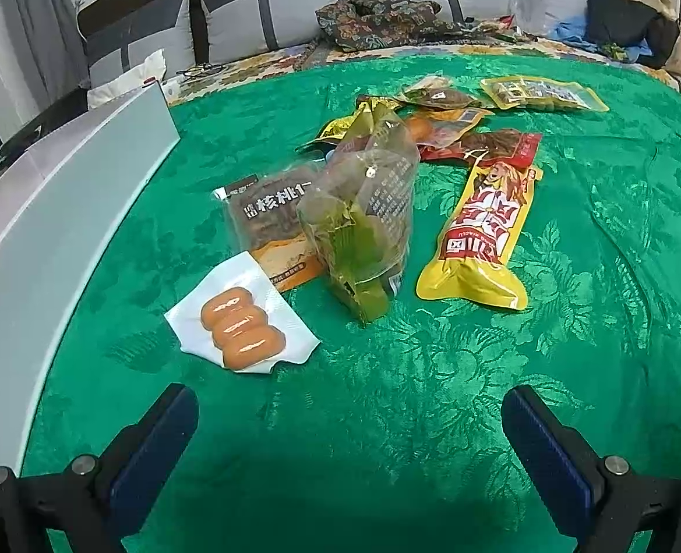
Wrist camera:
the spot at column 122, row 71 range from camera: 1.12 meters
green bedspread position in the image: column 402, row 465
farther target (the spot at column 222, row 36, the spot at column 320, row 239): The spot at column 222, row 36
